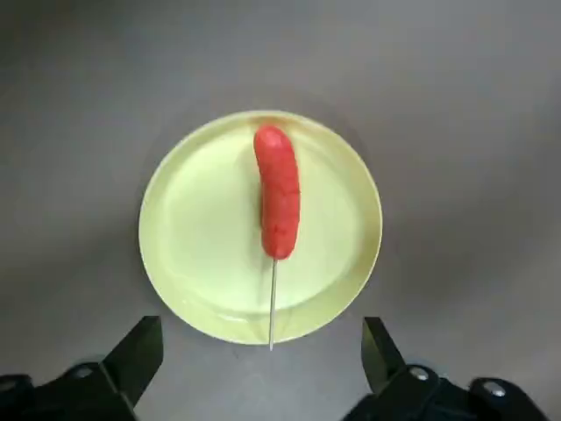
- Need the farther of the surface at (166, 392) and the surface at (245, 109) from the camera.
1) the surface at (245, 109)
2) the surface at (166, 392)
- 2
- Quick one: the sausage at (277, 203) or the surface at (441, 246), which is farther out from the camera?
1) the sausage at (277, 203)
2) the surface at (441, 246)
- 2
- Where along the depth axis is the yellow plate at (201, 264), counting from the camera?
1) 10.7 inches
2) 6.2 inches
3) 3.6 inches
4) 2.1 inches
- 1
- Compute the depth of the surface at (8, 121) in camera coordinates.
1) 4.3 inches
2) 38.1 inches
3) 8.9 inches
4) 18.4 inches
- 3
- Depth of the surface at (110, 303) from the viewer?
1) 6.4 inches
2) 17.8 inches
3) 3.8 inches
4) 10.7 inches
- 4
- does the camera sit more than 5 inches from the surface at (337, 17)
1) Yes
2) No
- 1
